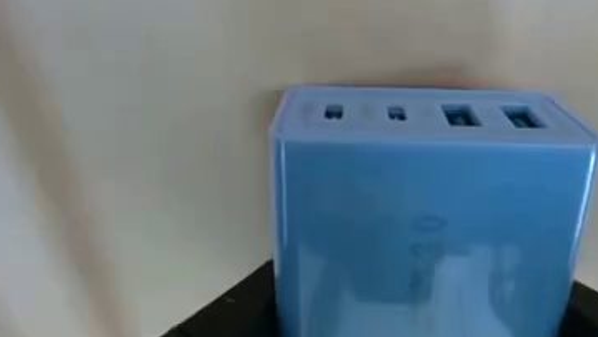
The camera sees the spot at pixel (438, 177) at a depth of 0.069 m.
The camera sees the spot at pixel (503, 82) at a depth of 0.092 m.
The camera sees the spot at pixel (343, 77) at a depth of 0.092 m.
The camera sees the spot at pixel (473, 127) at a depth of 0.072 m.
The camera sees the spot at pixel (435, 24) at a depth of 0.088 m.
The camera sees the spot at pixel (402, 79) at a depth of 0.092 m.
